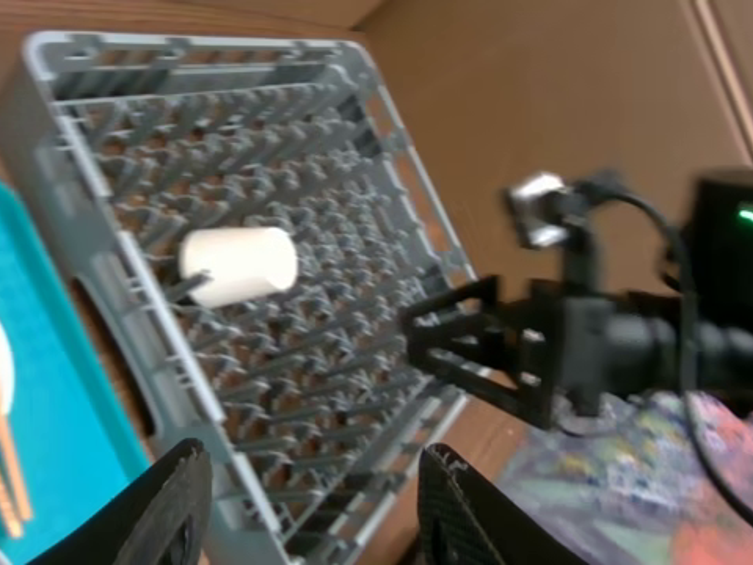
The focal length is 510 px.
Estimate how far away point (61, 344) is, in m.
0.417
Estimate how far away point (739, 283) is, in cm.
26.2
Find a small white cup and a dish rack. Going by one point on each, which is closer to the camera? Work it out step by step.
Small white cup: pixel (247, 256), depth ≈ 44.4 cm
Dish rack: pixel (170, 135), depth ≈ 54.9 cm
Comparison: 44.4 < 54.9
Closer: small white cup
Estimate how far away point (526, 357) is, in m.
0.260
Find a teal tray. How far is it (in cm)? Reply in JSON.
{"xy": [76, 440], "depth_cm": 40.3}
